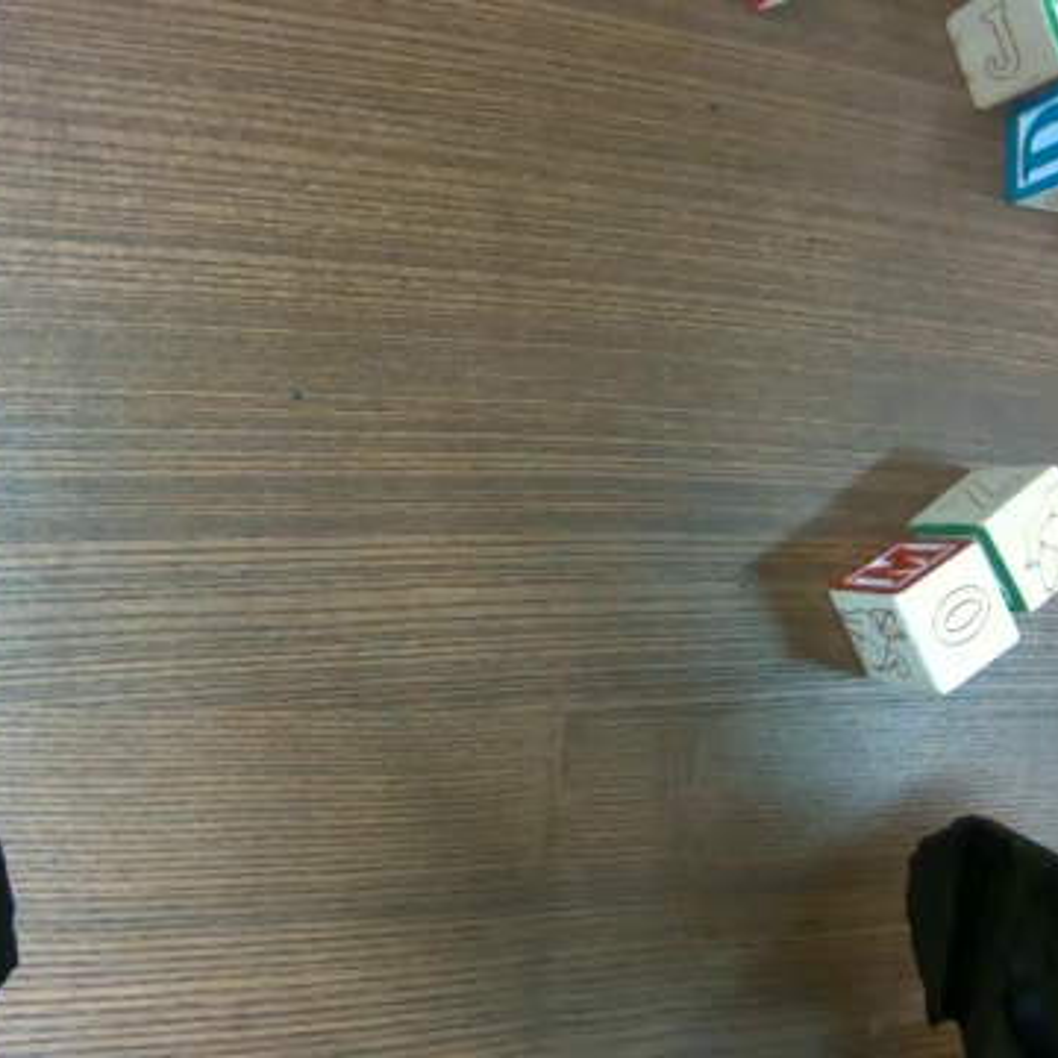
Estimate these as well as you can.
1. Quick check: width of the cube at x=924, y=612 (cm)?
3.8 cm
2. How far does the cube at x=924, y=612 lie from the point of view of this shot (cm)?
24.3 cm
